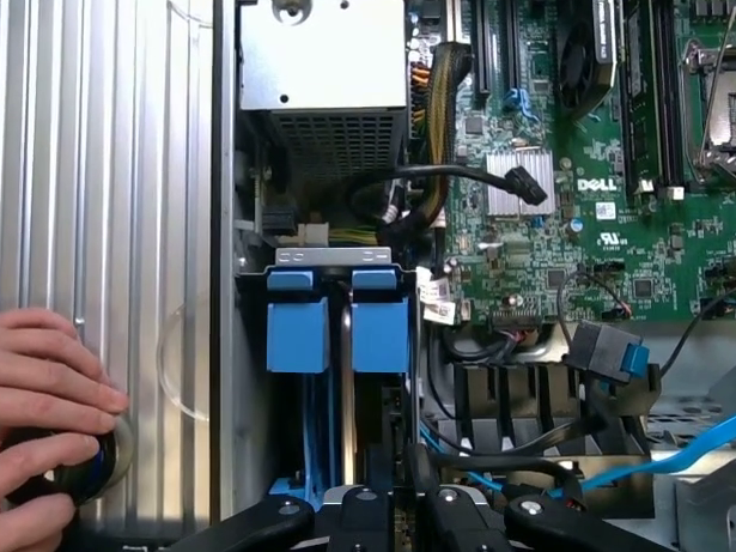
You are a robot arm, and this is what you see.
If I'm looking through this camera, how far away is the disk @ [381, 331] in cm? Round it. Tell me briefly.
Approximately 18 cm.
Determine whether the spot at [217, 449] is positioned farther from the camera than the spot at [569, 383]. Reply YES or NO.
NO.
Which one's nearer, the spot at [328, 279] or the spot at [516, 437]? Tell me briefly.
Going with the spot at [328, 279].
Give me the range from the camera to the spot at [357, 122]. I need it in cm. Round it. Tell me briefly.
Maybe 19 cm.
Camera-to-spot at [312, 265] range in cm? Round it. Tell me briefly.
18 cm, roughly.
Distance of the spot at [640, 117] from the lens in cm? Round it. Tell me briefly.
Estimated at 31 cm.
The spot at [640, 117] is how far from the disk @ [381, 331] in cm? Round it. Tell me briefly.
Approximately 25 cm.
